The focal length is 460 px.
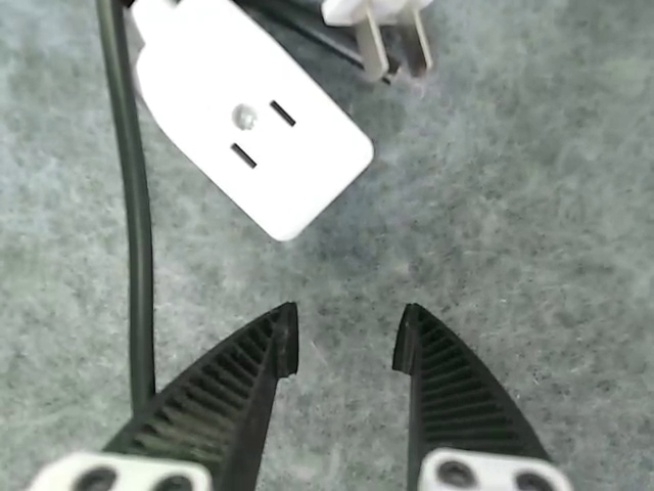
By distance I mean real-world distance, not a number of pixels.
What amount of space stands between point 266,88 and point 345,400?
0.299ft

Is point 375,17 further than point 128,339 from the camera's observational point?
No

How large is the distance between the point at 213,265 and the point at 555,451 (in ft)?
0.397

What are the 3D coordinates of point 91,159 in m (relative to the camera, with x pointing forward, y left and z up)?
(0.117, 0.062, 0.022)

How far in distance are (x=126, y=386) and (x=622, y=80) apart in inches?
6.24

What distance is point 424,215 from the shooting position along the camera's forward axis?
125 millimetres

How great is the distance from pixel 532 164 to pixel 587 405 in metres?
0.078

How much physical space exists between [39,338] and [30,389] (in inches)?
0.65

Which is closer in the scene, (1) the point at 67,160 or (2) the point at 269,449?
(1) the point at 67,160

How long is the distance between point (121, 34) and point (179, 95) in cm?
3.1

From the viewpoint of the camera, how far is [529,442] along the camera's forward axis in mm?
78

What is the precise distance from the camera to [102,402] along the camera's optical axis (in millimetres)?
134

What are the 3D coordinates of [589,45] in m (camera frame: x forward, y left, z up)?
(0.117, -0.064, 0.051)

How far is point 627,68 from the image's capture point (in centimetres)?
11.8

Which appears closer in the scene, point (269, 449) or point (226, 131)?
point (226, 131)

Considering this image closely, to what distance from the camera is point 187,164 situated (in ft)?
0.388

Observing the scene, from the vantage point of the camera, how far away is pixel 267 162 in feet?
0.324

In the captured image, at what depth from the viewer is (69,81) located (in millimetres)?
112

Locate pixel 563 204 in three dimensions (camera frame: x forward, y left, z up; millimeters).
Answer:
(127, -62, 11)

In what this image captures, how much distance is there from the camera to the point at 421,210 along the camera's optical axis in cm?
12.5

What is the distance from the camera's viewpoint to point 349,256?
0.416 feet
